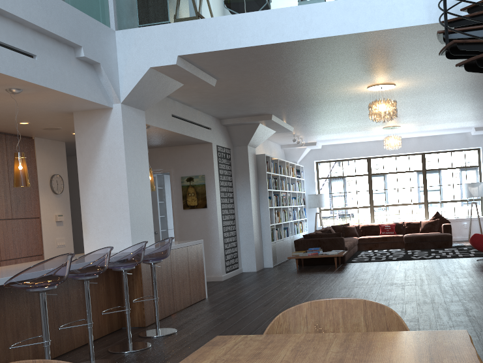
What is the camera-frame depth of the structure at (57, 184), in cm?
874.3
